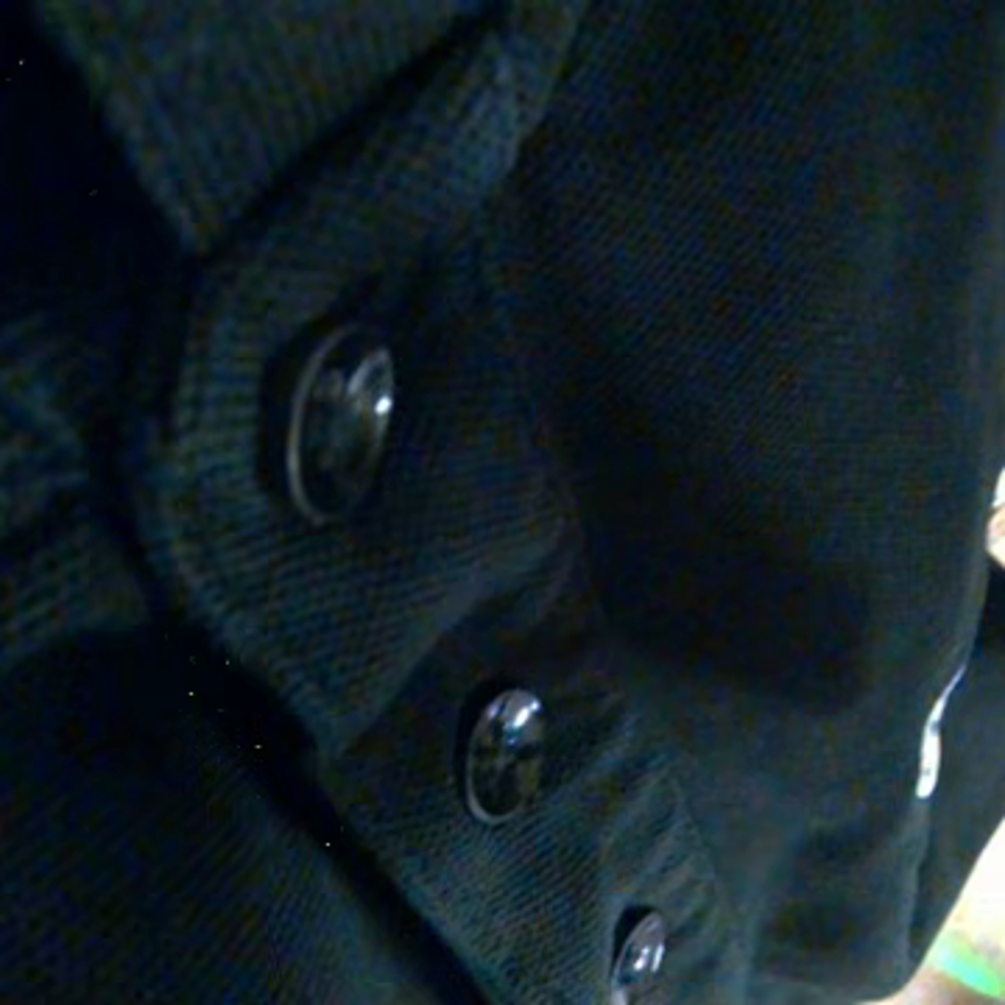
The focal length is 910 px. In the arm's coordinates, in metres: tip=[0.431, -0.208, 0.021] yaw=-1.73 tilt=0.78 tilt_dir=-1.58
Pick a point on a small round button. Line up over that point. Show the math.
Small round button: at (503, 749)
Where the gripper would land: (619, 825)
Gap right in the picture: about -0.016 m
Gap up in the picture: about 0.019 m
Picture right, in the arm's axes = (cos(yaw), sin(yaw)) = (cos(-1.73), sin(-1.73)) = (-0.159, -0.987)
Picture up, in the arm's axes = (-sin(yaw), cos(yaw)) = (0.987, -0.159)
Move = gap right * picture right + gap up * picture up = -0.016 * (-0.159, -0.987) + 0.019 * (0.987, -0.159) = (0.021, 0.013) m
Target = tip + move = (0.431, -0.208) + (0.021, 0.013) = (0.452, -0.195) m
Length of the move = sqrt(0.021^2 + 0.013^2) = 0.025 m
Lined up to begin with (within 0.02 m)? 0.025 >= 0.02, so no
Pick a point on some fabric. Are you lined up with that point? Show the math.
Fabric: at (716, 233)
Where the gripper would land: (619, 825)
Gap right in the picture: about 0.008 m
Gap up in the picture: about 0.060 m
Picture right, in the arm's axes = (cos(yaw), sin(yaw)) = (cos(-1.73), sin(-1.73)) = (-0.159, -0.987)
Picture up, in the arm's axes = (-sin(yaw), cos(yaw)) = (0.987, -0.159)
Move = gap right * picture right + gap up * picture up = 0.008 * (-0.159, -0.987) + 0.060 * (0.987, -0.159) = (0.058, -0.017) m
Target = tip + move = (0.431, -0.208) + (0.058, -0.017) = (0.489, -0.225) m
Length of the move = sqrt(0.058^2 + (-0.017)^2) = 0.060 m
Lined up (within 0.02 m)? 0.060 >= 0.02, so no
